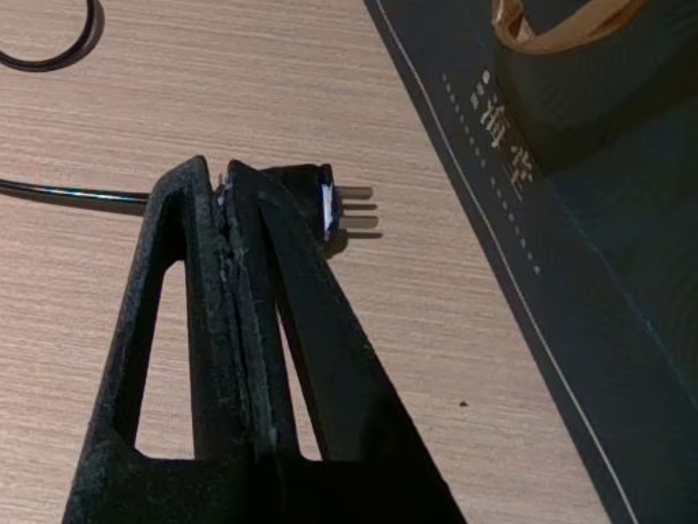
The black lamp plug located at (338, 206) sits three hundred fifteen millimetres from the camera.
The spot at pixel (682, 231) and the spot at pixel (560, 295) differ in depth, and the closer of them is the spot at pixel (682, 231).
Along the camera's viewing axis, the spot at pixel (423, 15) is three hundred forty-six millimetres out.
The depth at the spot at pixel (552, 229) is two hundred ninety-three millimetres.
Looking through the camera, the spot at pixel (55, 423) is about two hundred sixty-one millimetres away.
In camera coordinates, the spot at pixel (679, 486) has a depth of two hundred sixty-two millimetres.
